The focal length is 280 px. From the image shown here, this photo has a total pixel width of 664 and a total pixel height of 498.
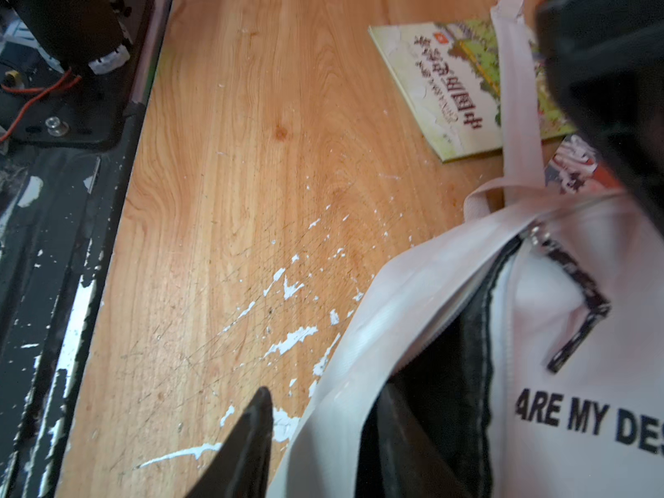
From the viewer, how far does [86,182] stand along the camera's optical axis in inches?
8.10

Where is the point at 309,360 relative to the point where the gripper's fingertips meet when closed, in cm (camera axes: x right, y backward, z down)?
(-1.2, -9.0, 2.1)

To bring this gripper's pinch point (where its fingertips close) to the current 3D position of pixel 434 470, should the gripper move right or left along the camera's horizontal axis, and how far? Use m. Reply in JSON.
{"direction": "right", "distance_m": 0.026}

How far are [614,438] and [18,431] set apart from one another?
302mm

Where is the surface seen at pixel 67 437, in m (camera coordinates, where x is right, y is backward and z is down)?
(-0.146, -0.153, 0.098)

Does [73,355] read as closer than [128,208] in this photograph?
Yes

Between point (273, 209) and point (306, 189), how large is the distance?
33mm

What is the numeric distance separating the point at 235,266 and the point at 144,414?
0.095m

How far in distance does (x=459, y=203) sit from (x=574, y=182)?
128mm

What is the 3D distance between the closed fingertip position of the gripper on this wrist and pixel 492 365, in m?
0.075

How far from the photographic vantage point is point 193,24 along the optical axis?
0.935 ft

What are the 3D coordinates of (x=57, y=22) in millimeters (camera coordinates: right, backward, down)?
(-206, -199, -159)

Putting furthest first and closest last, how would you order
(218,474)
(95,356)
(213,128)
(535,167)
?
(535,167) > (213,128) > (95,356) > (218,474)

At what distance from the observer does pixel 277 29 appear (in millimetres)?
303

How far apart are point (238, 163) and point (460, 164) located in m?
0.207

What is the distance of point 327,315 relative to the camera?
0.652ft

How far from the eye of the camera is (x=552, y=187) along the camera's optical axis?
27.2 centimetres

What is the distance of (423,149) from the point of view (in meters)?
0.272

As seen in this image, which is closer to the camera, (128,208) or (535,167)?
(128,208)

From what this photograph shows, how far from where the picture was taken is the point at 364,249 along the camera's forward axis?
0.729ft

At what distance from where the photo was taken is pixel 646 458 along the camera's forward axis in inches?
5.16

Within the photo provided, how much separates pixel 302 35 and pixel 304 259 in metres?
0.250

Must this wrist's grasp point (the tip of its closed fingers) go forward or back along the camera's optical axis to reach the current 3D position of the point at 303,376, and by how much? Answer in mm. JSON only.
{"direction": "forward", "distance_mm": 86}

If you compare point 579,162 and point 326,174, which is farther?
point 579,162

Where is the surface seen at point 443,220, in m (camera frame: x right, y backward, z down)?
(0.097, -0.245, -0.023)

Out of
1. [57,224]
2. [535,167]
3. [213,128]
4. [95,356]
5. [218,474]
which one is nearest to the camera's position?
[218,474]

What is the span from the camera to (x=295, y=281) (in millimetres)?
203
